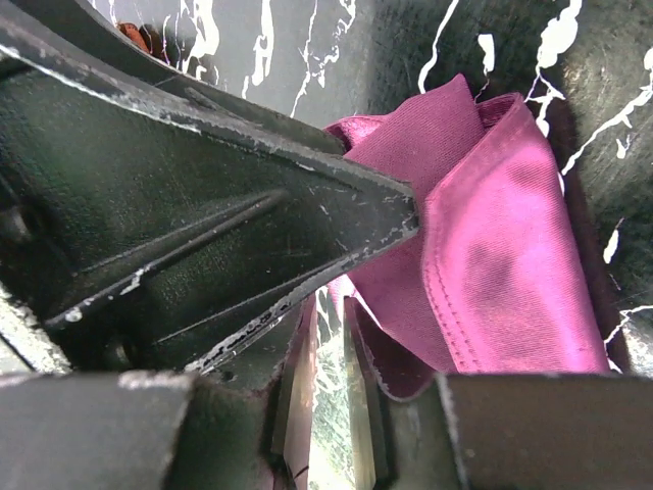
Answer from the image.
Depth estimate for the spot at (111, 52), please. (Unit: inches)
Estimated at 4.7 inches.
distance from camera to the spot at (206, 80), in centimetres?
It's about 23.5 centimetres away.
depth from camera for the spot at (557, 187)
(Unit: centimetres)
Estimated at 11.3 centimetres.
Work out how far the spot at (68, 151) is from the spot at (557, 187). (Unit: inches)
Around 4.7 inches, point to point.
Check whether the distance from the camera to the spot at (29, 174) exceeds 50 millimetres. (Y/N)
Y
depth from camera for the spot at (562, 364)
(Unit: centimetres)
Around 12.0 centimetres.
